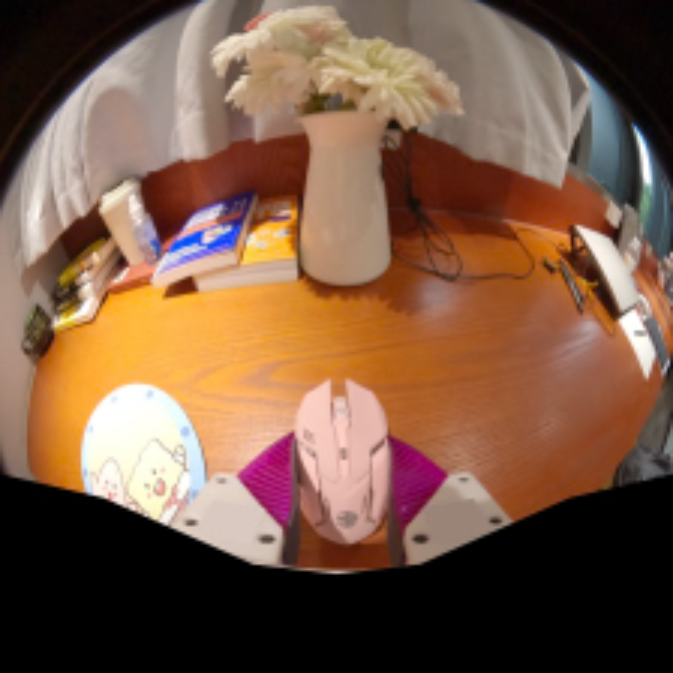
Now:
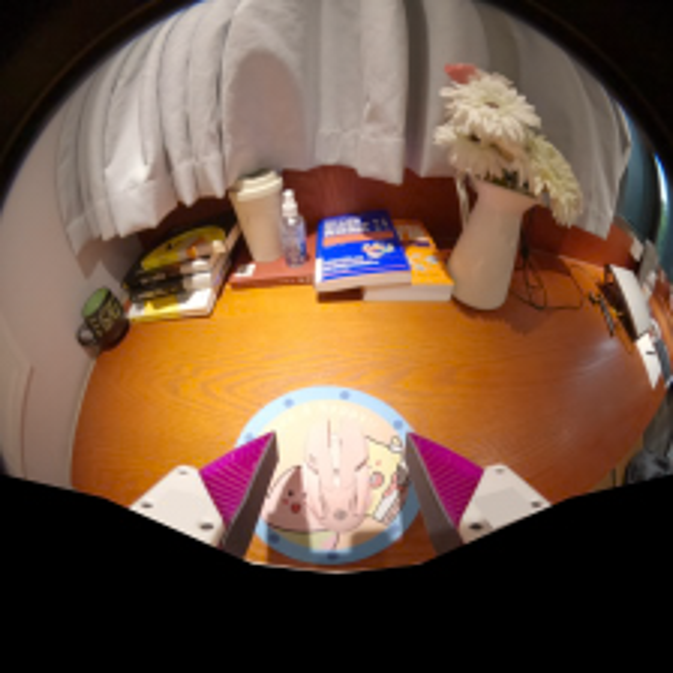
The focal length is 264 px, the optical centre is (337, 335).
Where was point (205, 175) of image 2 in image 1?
[72, 202]
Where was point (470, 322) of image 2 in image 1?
[320, 304]
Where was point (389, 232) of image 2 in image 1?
[240, 212]
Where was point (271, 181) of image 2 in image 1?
[122, 191]
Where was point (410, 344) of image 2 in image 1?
[228, 336]
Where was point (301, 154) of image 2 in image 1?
[152, 157]
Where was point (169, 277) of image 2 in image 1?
[71, 290]
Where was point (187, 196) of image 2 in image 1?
[64, 222]
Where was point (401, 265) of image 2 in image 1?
[227, 246]
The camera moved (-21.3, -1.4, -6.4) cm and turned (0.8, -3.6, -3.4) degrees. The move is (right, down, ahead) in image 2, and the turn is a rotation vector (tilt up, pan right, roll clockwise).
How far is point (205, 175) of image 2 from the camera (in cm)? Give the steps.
Same point in image 1: (72, 202)
Lens distortion: too large to triangulate
Depth ≈ 27.6 cm
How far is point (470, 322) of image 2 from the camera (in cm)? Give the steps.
Same point in image 1: (320, 304)
Lens distortion: too large to triangulate
Depth ≈ 38.4 cm
